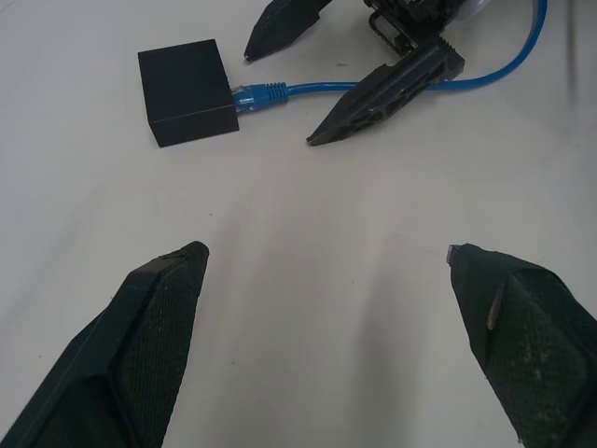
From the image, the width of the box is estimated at 4 centimeters.
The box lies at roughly 19 centimeters from the camera.
